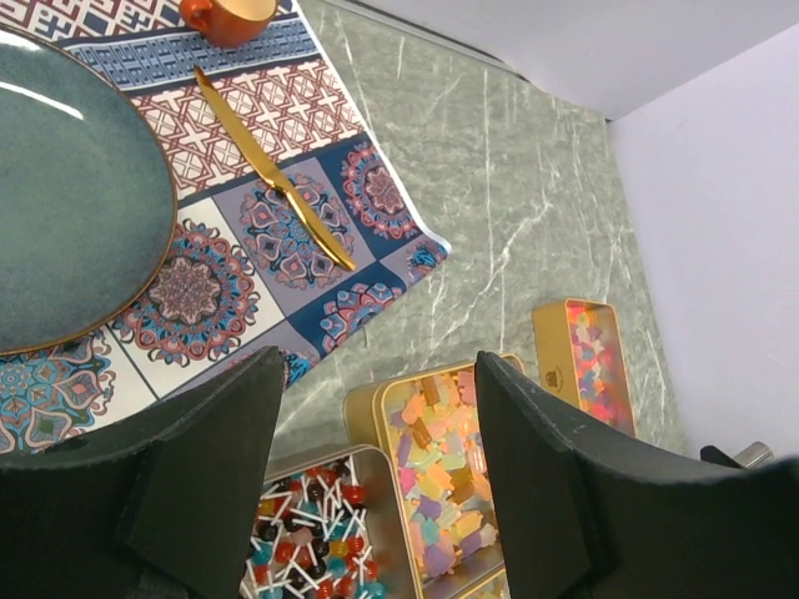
Input: Before grasping the gold knife at (256, 156), does the gripper need to go left? Yes or no?
Output: Yes
Input: Is the blue-green plate at (88, 190) sitting left or right of the fingertips?
Output: Left
Input: What lateral correction lines the TCP up with the orange cup at (229, 24) in centimetres? No need to be exact.
Output: 14 cm left
Input: Please estimate how far the blue-green plate at (88, 190) lies ahead of the gripper tips along its pointing axis. Give it in centimetres. No need to be exact.
Output: Approx. 19 cm
